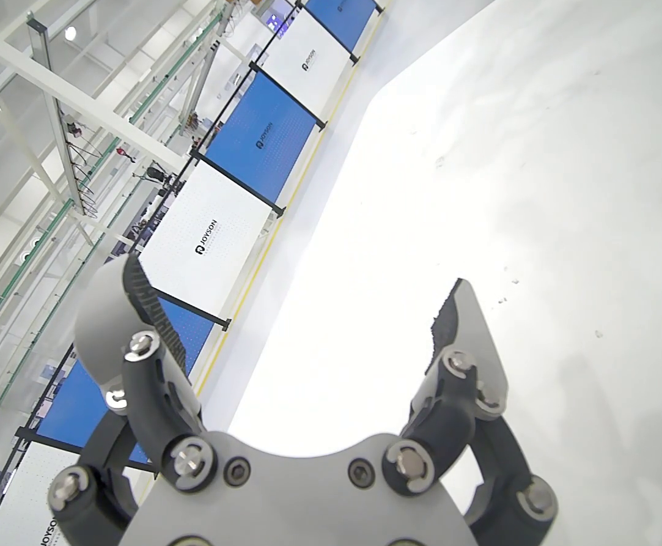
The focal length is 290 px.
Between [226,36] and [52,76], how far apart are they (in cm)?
393.9

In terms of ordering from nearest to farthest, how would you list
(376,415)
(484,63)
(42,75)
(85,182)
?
(376,415)
(484,63)
(42,75)
(85,182)

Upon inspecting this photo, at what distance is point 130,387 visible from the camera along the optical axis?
7.0cm

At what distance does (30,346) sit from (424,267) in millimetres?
5622

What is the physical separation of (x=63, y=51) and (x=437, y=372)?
233.16 inches

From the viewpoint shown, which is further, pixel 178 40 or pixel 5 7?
pixel 178 40

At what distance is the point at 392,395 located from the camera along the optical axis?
12.41 inches

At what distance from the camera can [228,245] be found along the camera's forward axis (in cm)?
298.9

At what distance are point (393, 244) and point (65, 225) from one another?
5.857 meters

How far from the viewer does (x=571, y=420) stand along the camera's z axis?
0.665 feet

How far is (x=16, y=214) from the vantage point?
3.807 metres

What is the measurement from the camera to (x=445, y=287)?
1.099 ft

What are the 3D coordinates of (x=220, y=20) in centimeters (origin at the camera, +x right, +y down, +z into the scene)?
(-204.0, -476.2, 504.7)

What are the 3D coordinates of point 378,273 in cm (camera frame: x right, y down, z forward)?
(6.7, 0.0, 43.4)

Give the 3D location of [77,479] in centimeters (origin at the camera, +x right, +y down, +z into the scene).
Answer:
(-6.1, 5.1, 6.1)

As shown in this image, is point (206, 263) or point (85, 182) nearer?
point (206, 263)

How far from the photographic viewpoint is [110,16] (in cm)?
376.5

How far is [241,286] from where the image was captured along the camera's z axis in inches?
120.98

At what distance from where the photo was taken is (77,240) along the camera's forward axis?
170.44 inches

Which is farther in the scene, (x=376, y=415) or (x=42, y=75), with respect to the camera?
(x=42, y=75)

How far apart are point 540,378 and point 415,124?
0.490m

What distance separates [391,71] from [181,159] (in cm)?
232.6

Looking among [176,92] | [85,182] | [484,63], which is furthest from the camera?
[176,92]
